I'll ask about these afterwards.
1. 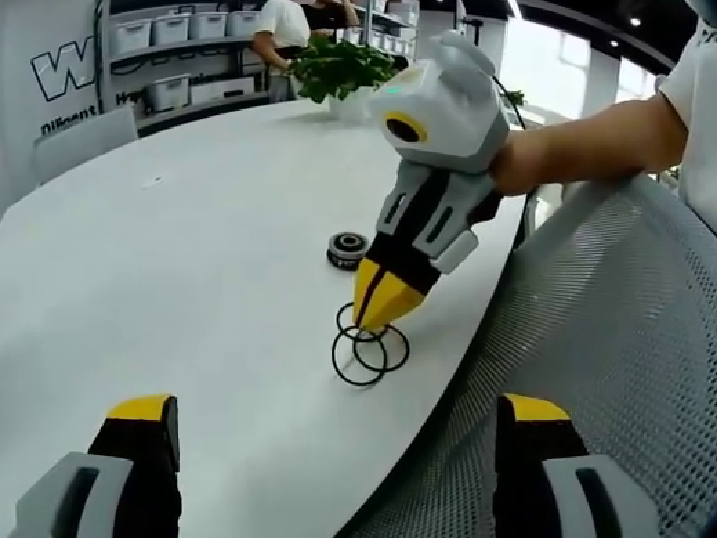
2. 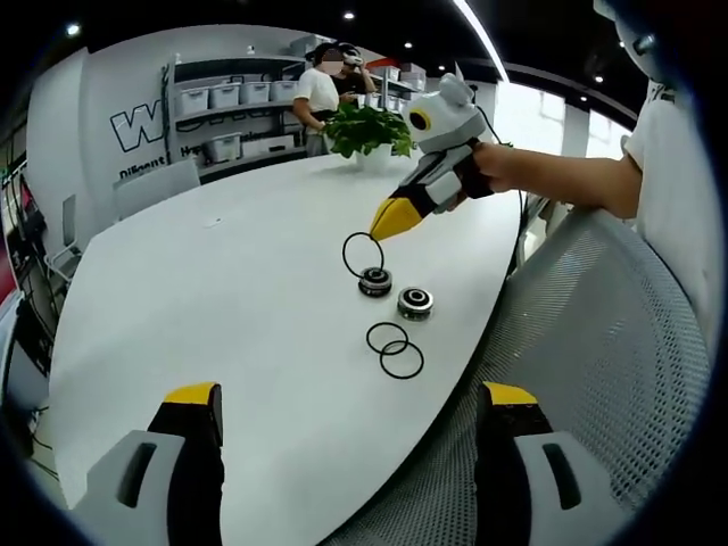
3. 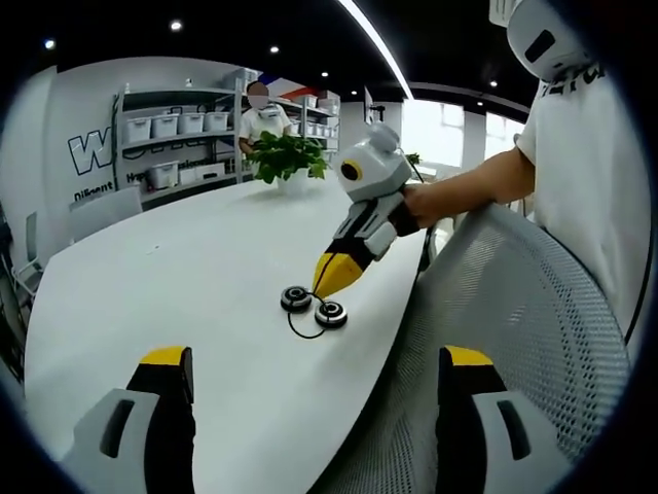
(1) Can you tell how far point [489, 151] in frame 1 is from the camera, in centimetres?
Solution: 15.1 cm
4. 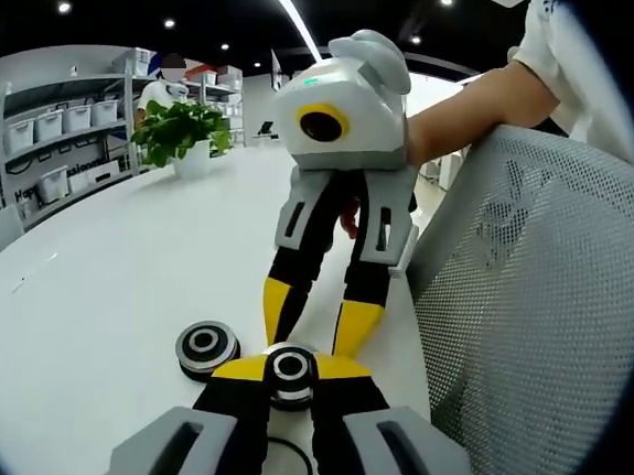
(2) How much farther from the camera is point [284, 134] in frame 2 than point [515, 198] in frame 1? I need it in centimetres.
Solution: 196.4 cm
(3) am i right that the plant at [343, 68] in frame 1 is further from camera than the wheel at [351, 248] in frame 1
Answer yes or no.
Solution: yes
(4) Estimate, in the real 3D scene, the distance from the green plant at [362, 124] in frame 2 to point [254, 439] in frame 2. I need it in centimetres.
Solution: 93.4 cm
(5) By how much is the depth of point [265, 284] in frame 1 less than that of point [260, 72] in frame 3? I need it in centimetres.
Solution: 249.7 cm
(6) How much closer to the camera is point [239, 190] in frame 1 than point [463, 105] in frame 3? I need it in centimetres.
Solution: 336.8 cm
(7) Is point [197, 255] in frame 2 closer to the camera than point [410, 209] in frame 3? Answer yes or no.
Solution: no
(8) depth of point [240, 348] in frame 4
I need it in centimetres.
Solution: 14.4 cm
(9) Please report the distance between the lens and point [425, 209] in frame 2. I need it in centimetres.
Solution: 21.0 cm
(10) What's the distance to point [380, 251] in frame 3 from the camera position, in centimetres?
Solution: 20.4 cm
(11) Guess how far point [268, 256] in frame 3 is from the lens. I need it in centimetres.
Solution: 43.8 cm
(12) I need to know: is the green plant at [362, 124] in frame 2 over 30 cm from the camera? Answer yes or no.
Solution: yes
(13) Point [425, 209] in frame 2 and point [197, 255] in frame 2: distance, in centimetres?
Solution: 40.4 cm
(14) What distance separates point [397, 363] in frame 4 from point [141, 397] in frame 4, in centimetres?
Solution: 17.6 cm
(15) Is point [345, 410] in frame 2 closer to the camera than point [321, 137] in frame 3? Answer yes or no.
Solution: yes
